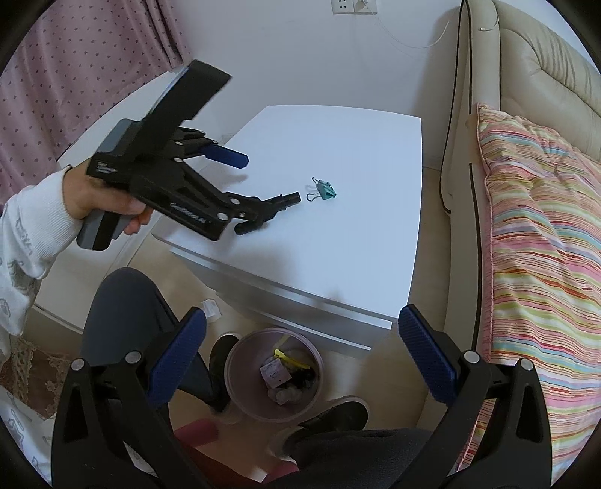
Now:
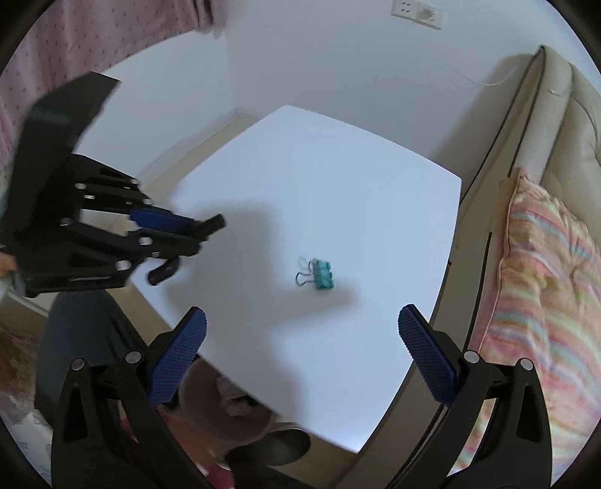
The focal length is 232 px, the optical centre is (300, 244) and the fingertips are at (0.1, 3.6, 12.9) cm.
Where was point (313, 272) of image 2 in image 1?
[318, 190]
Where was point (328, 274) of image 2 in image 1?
[330, 189]
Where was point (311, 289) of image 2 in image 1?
[320, 200]
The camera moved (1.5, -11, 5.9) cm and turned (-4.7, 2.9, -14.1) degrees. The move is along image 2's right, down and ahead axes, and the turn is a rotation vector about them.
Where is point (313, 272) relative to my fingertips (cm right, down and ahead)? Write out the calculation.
In image 1: (318, 190)
Lens distortion: small
With the camera's turn undone = (318, 190) rotated by (4.7, -2.9, 14.1) degrees = (322, 175)
Shift in y = 175 - 272 = -97 px
Pixels from centre = 175 - 244 = -69 px
Depth = (focal length * move down - pixels from centre * move ahead) / shift = (232 * (-11) - (-69) * 5.9) / (-97) = (-2552 - (-407.1)) / (-97) = -2144.9 / (-97) = 22.1 cm
Right of the camera = (x - centre x) * depth / focal length = (313 - 300) * 22.1 / 232 = 1.2 cm
Down from the camera = (y - centre y) * depth / focal length = (272 - 244) * 22.1 / 232 = 2.7 cm
From the fingertips = (right, down, depth) - fingertips = (1.2, 2.7, 22.1) - (0.1, 3.6, 12.9) = (1.1, -0.9, 9.2) cm
Is that point where the fingertips would close? no
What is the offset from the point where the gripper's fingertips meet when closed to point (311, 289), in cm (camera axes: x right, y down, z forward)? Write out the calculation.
In image 1: (320, 200)
Lens distortion: small
With the camera's turn undone = (320, 200) rotated by (4.7, -2.9, 14.1) degrees = (321, 185)
Shift in y = 185 - 289 = -104 px
Pixels from centre = 185 - 244 = -59 px
Depth = (focal length * move down - pixels from centre * move ahead) / shift = (232 * (-11) - (-59) * 5.9) / (-104) = (-2552 - (-348.1)) / (-104) = -2203.9 / (-104) = 21.2 cm
Right of the camera = (x - centre x) * depth / focal length = (311 - 300) * 21.2 / 232 = 1.0 cm
Down from the camera = (y - centre y) * depth / focal length = (289 - 244) * 21.2 / 232 = 4.1 cm
From the fingertips = (right, down, depth) - fingertips = (1.0, 4.1, 21.2) - (0.1, 3.6, 12.9) = (0.9, 0.5, 8.3) cm
Is that point where the fingertips would close? no
